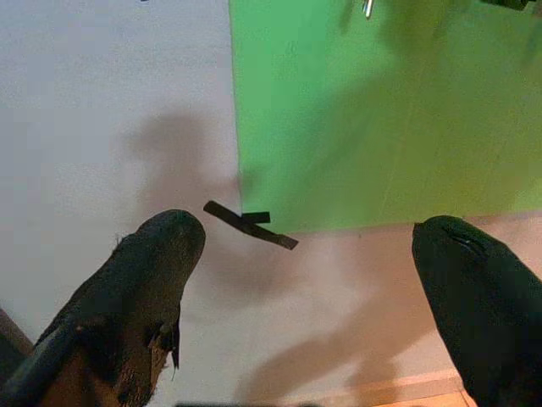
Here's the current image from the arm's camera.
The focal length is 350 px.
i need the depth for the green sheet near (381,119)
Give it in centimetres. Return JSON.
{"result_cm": 33.4}

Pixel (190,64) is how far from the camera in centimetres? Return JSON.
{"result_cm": 28.0}

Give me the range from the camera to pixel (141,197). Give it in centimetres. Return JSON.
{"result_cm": 35.5}

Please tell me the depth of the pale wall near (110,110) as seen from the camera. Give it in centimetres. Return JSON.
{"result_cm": 29.4}

